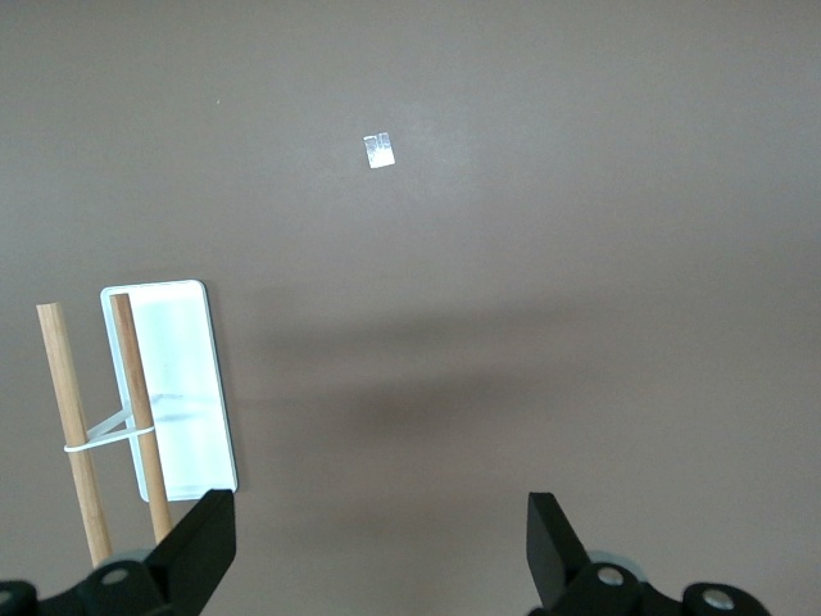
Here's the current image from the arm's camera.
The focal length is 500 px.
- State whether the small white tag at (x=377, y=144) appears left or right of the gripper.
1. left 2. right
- 1
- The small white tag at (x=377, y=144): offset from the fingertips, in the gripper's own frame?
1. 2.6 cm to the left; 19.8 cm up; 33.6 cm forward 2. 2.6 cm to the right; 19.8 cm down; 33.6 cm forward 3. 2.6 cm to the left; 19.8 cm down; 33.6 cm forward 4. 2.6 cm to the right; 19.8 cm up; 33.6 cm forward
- 1
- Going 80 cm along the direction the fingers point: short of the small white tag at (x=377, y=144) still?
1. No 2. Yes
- 1
